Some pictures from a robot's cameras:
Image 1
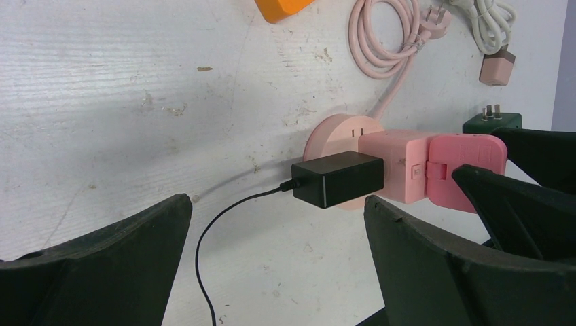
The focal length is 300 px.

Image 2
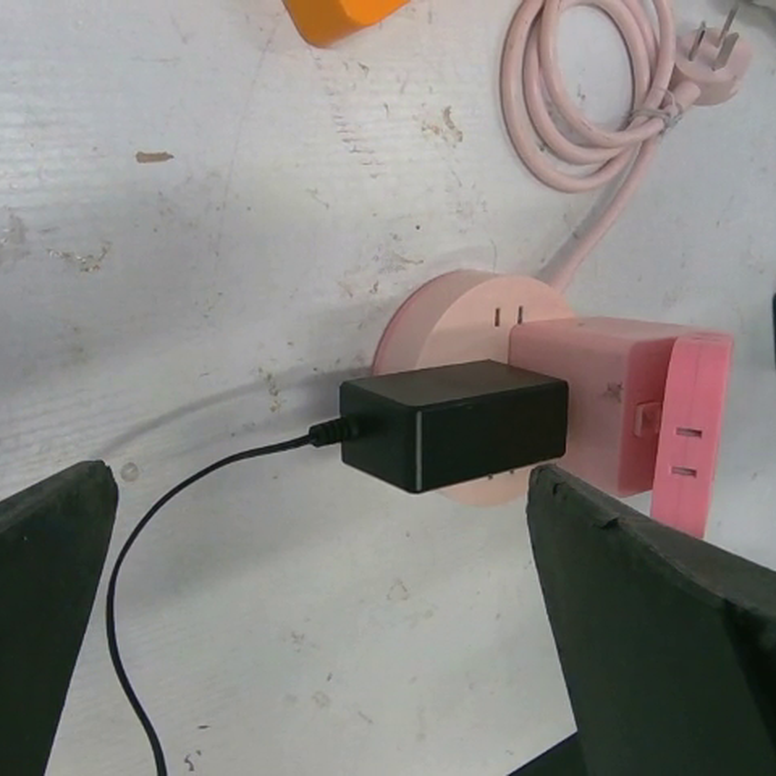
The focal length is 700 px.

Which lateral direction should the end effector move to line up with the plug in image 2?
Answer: right
